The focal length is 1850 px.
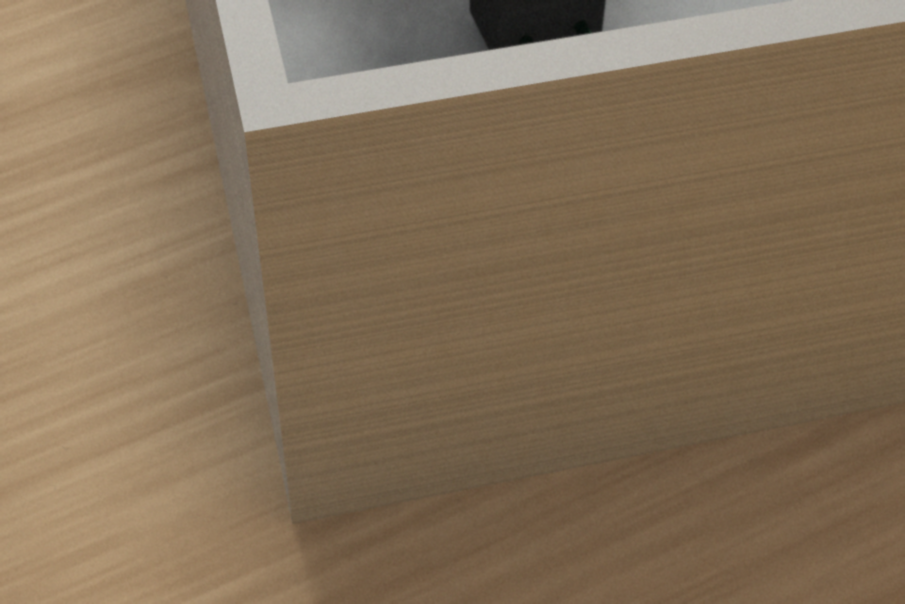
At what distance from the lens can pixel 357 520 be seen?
1.685 feet

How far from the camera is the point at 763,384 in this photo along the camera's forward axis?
509 mm

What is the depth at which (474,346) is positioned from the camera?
459 millimetres

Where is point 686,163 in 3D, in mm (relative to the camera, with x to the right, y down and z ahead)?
(53, -31, 416)

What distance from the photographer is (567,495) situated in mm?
519

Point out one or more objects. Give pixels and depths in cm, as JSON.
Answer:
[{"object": "plug", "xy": [534, 20], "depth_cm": 58.8}]

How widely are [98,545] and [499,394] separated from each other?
12.1cm

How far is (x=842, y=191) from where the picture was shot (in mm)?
440

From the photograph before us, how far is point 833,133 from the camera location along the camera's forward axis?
41.9 centimetres

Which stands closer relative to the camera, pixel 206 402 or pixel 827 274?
pixel 827 274

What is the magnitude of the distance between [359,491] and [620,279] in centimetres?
10.5

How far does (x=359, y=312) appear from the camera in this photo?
0.435 meters

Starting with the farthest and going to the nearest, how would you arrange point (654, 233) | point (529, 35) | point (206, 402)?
point (529, 35), point (206, 402), point (654, 233)

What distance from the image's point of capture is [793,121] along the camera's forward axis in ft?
1.352

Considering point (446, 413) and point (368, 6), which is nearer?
point (446, 413)

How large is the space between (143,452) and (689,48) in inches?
8.55

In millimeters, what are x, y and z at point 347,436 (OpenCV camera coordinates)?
(-27, 35, 480)
